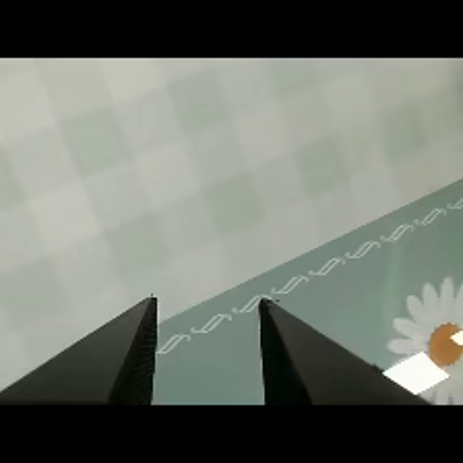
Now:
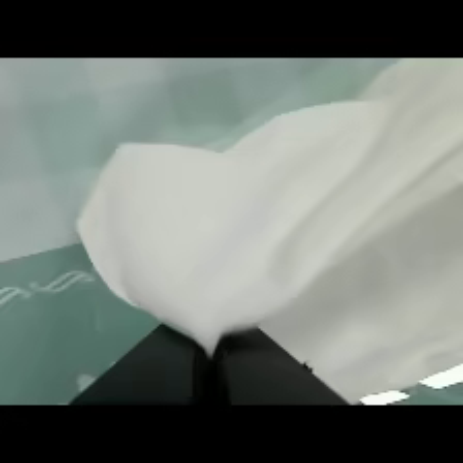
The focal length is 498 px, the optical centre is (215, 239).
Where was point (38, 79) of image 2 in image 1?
out of view
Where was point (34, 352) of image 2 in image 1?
out of view
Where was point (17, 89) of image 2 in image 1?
out of view
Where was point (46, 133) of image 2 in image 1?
out of view
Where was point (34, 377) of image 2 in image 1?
out of view
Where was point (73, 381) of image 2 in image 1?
out of view
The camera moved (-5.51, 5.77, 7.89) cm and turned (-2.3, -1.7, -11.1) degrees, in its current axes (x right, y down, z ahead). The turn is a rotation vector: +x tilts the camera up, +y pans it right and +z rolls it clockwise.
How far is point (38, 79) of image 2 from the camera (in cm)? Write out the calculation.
In image 1: out of view, so can't triangulate
Estimated depth ≈ 25.3 cm
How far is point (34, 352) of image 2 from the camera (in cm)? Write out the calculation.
In image 1: out of view, so can't triangulate
Estimated depth ≈ 26.7 cm
